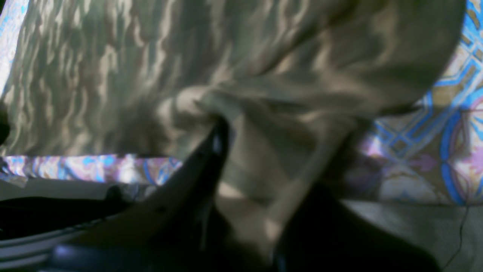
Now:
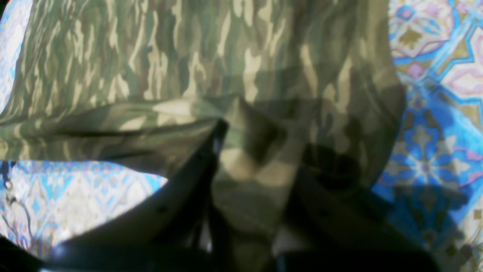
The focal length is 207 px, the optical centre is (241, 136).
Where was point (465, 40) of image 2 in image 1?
out of view
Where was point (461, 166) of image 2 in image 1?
out of view
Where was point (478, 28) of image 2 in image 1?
out of view
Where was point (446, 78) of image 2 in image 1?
out of view
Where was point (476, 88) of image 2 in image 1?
out of view
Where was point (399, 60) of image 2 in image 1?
out of view
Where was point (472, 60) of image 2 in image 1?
out of view
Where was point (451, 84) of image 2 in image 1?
out of view
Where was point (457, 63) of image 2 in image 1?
out of view
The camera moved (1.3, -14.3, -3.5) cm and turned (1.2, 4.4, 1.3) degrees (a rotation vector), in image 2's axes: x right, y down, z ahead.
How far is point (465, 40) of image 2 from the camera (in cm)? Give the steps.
Same point in image 1: out of view, so can't triangulate
Depth by eye ≈ 16.2 cm
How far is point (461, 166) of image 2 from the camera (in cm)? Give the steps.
Same point in image 1: out of view, so can't triangulate
Depth by eye ≈ 15.6 cm
